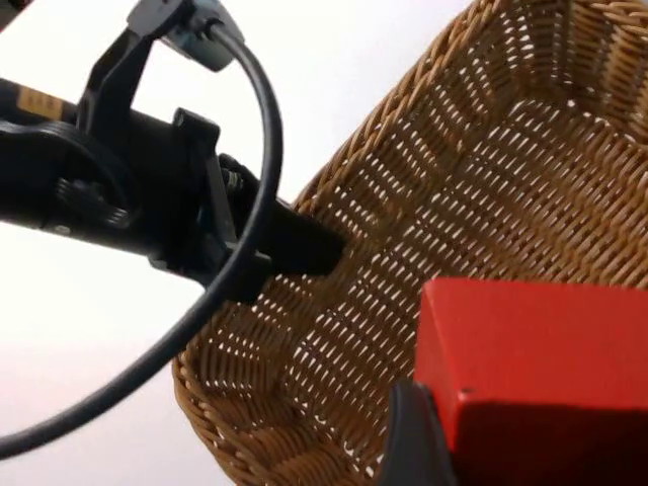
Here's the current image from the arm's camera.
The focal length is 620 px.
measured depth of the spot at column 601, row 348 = 9.6 centimetres
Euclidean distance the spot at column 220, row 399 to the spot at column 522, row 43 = 26.2 centimetres
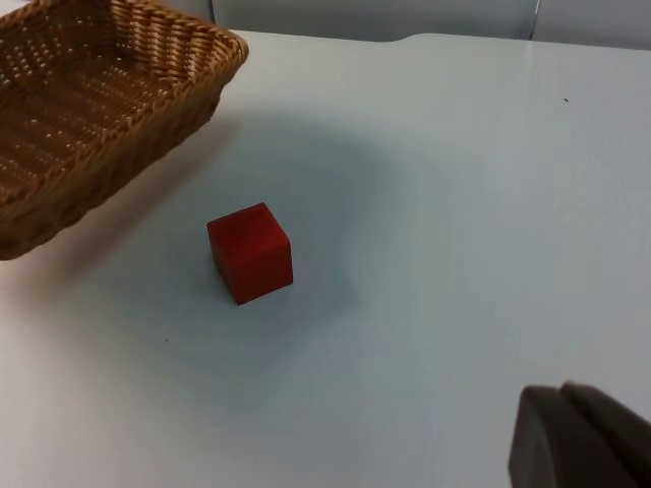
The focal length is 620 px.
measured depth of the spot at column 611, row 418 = 10.4 centimetres
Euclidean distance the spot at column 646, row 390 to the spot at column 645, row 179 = 24.0 centimetres
